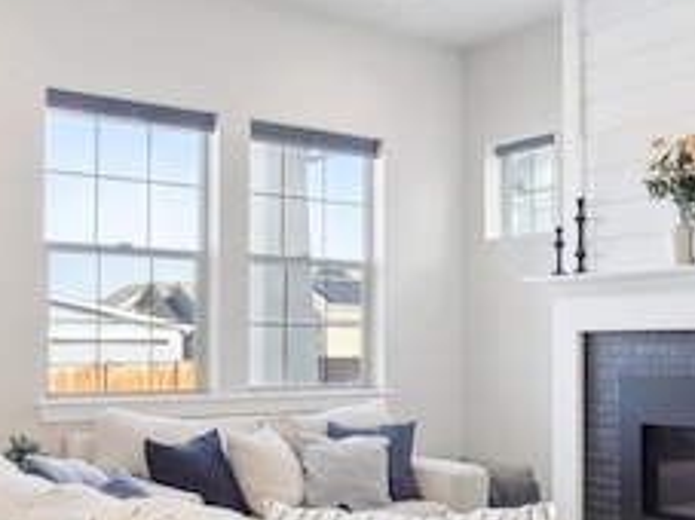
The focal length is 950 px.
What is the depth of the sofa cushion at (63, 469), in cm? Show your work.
Endpoints: (19, 464), (107, 477)
Real span: about 28.6 cm
Apparent span = sqrt((107 - 19)^2 + (477 - 464)^2) = 89 px
Depth = focal length * real span / apparent span = 950 * 28.6 / 89 = 305.3 cm
